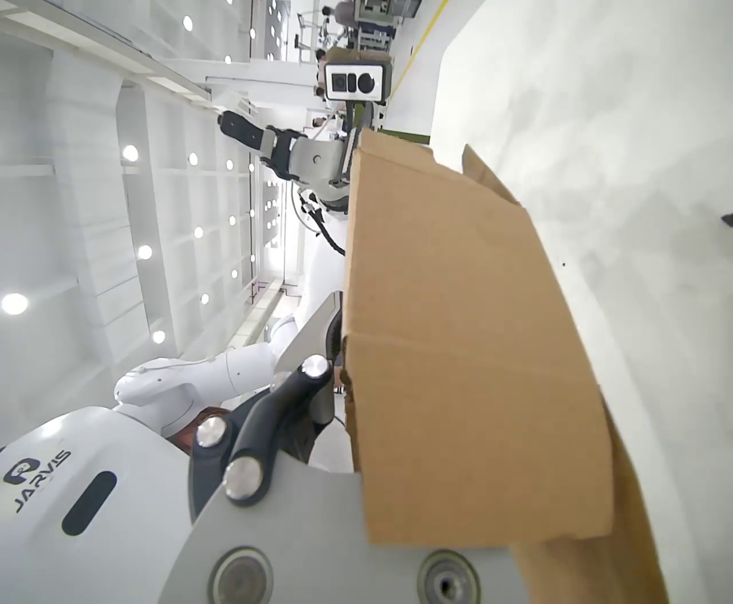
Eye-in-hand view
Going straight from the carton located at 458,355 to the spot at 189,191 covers 625.4 centimeters.
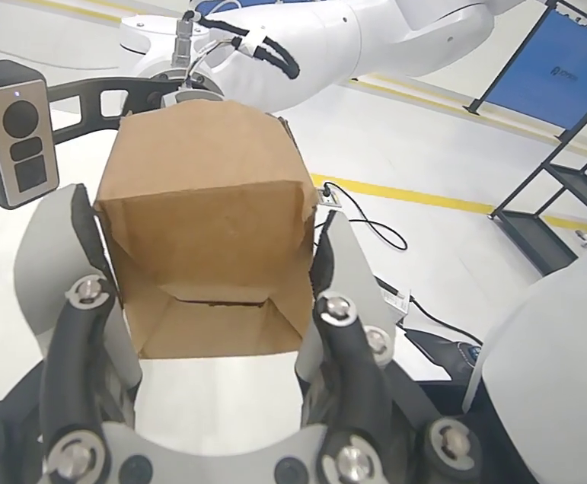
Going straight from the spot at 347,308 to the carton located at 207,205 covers 4.7 centimeters.
